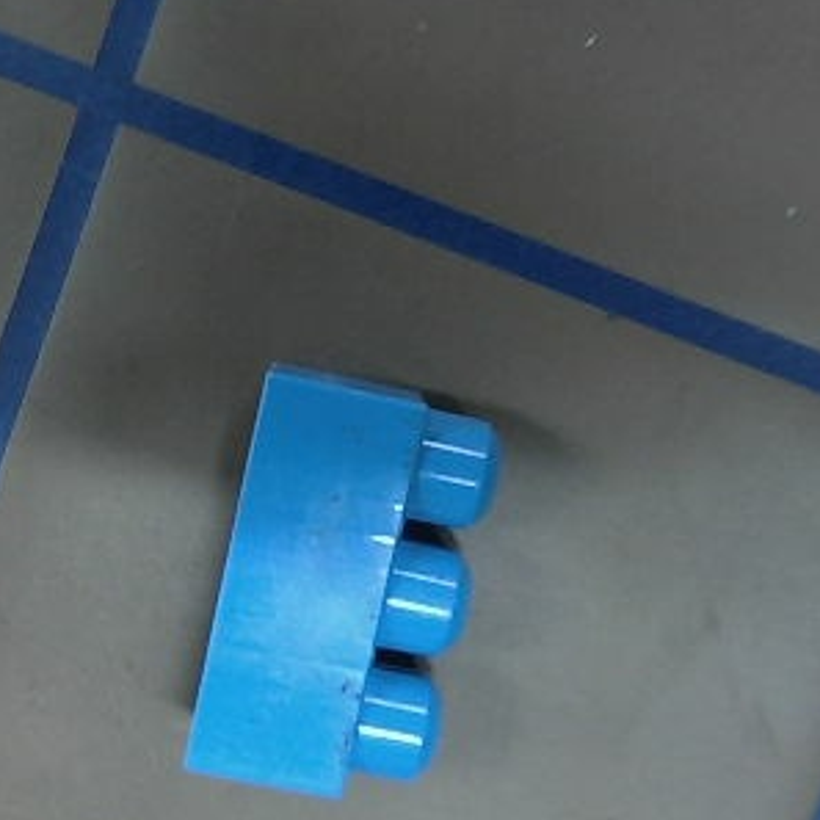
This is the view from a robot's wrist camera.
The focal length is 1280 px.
Width-wise, the blue block comes in at 56 millimeters.
